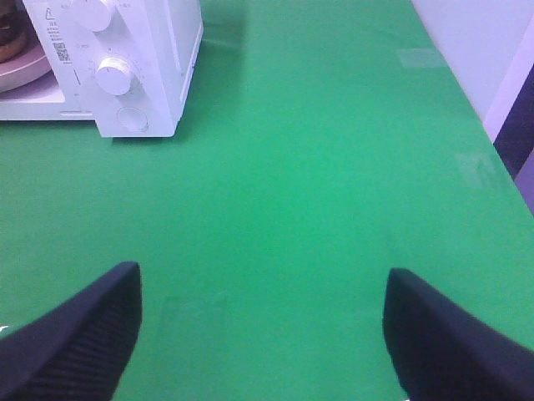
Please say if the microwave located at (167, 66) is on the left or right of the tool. left
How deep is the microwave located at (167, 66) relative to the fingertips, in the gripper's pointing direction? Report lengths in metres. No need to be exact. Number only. 0.40
